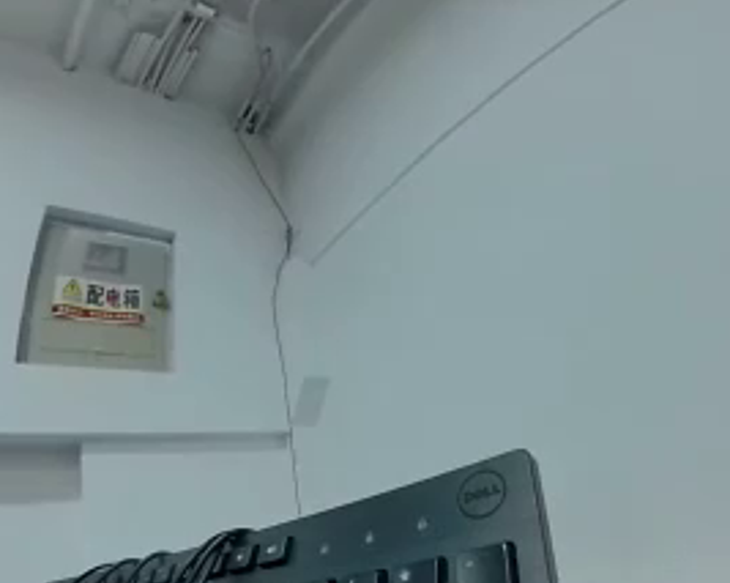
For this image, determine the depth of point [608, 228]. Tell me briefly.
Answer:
About 13.1 inches.
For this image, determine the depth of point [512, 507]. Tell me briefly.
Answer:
About 3.4 inches.
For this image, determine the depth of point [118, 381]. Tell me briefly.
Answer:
About 23.4 inches.
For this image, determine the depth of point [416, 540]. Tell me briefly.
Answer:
About 3.6 inches.
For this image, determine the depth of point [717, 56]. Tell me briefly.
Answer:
About 11.0 inches.
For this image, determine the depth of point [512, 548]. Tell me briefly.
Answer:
About 3.1 inches.
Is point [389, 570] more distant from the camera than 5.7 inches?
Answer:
No.
